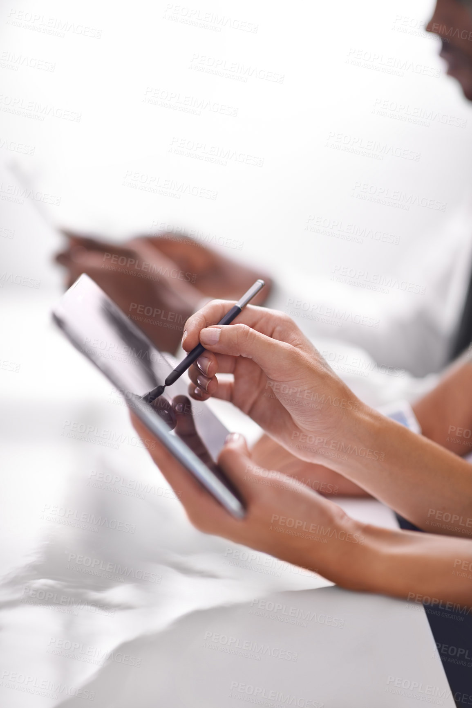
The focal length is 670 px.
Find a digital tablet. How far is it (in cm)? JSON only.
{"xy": [144, 376], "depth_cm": 47.5}
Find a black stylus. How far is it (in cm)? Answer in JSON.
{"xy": [200, 347], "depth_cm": 47.3}
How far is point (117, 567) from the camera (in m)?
0.439
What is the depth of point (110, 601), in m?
0.415
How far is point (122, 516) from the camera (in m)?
0.480
